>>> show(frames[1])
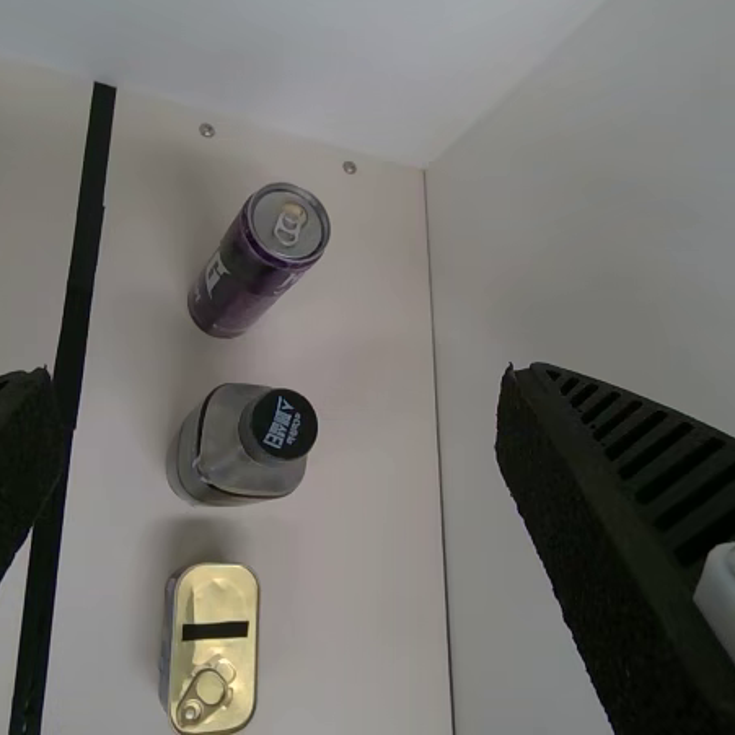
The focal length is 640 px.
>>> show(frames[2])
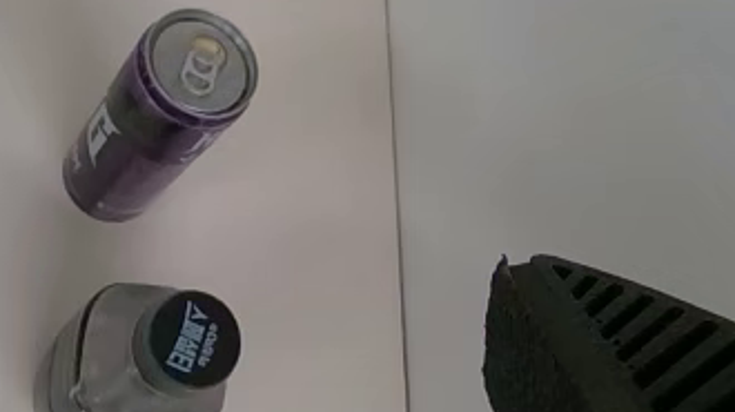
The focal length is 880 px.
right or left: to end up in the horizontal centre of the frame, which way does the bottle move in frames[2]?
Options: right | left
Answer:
right
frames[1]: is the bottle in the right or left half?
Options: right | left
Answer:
left
